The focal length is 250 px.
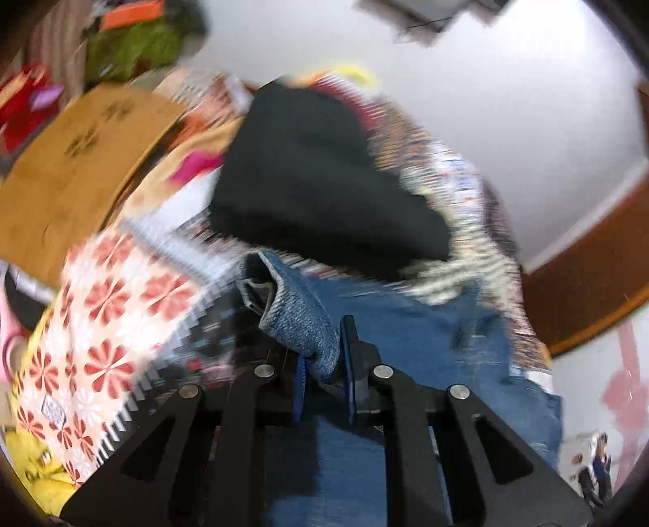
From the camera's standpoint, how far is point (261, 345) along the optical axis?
183 millimetres

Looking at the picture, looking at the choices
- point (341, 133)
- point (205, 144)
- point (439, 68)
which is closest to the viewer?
point (341, 133)

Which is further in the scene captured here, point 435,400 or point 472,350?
point 472,350

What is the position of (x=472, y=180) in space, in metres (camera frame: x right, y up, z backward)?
(0.394, 0.217, -0.559)

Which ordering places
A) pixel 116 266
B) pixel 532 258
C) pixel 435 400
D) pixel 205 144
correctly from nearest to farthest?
pixel 435 400
pixel 116 266
pixel 205 144
pixel 532 258

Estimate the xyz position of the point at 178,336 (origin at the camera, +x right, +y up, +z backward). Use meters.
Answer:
(-0.105, -0.054, -0.151)

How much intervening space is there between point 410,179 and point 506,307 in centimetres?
37.9

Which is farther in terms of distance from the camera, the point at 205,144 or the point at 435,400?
the point at 205,144

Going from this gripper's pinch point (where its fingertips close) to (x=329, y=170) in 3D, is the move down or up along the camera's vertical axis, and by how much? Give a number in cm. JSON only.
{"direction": "up", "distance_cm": 11.8}

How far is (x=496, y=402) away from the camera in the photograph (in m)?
0.256

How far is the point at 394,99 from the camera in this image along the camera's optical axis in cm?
104.3

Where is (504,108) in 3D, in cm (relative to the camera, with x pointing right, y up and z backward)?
(95.9, 81.7, -87.9)

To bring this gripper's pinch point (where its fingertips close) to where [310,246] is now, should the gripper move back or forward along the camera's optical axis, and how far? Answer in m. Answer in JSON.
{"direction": "forward", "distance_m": 0.103}

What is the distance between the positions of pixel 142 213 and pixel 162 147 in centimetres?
32.9

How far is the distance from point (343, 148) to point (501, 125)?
1350mm

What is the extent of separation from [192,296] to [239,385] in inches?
5.06

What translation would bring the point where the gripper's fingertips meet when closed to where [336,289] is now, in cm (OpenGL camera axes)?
(1.1, 0.7, -11.0)

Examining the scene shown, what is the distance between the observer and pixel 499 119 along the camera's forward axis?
0.943 metres

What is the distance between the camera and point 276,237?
0.746 ft

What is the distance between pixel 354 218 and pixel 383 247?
0.041 m

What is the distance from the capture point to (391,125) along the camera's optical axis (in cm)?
48.4

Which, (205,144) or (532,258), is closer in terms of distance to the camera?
(205,144)

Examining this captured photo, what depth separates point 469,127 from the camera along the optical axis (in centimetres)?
104.9

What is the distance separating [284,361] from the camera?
0.274ft

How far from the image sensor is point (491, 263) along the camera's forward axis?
506mm

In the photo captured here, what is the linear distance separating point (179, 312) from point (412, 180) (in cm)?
43.8

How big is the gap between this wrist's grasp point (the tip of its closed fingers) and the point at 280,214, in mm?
113
